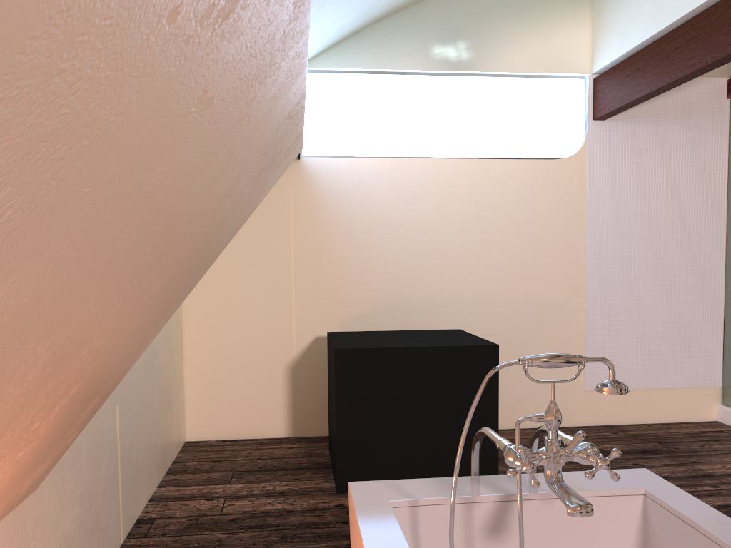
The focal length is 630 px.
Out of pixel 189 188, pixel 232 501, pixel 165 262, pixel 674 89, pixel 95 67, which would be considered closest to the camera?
pixel 95 67

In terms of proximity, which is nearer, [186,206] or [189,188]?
[189,188]

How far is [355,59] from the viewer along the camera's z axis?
4.31 metres

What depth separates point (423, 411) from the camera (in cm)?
333

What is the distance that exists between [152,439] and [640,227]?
3564 millimetres

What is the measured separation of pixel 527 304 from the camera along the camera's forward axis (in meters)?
4.50

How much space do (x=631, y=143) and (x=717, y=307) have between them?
1373 millimetres

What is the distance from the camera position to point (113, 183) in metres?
0.63

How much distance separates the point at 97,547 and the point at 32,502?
0.70 metres

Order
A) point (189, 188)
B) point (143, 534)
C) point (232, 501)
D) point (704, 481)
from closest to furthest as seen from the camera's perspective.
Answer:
point (189, 188) → point (143, 534) → point (232, 501) → point (704, 481)

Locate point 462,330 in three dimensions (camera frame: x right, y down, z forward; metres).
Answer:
(0.62, 0.20, 4.04)

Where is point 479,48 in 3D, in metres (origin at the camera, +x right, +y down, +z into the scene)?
(0.79, -1.75, 4.40)

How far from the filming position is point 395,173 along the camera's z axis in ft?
14.3

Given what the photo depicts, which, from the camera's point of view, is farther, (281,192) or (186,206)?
(281,192)

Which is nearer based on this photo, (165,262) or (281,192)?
(165,262)

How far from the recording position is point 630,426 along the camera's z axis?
15.1ft

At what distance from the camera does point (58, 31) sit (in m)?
0.37

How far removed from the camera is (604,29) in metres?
4.30

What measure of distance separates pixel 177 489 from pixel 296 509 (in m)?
0.73

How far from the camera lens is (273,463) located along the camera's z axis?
3.84 m

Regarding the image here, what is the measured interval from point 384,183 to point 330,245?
56 cm

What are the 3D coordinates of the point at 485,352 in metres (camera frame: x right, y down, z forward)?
(0.63, 0.28, 3.34)

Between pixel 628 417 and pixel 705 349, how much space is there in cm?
76
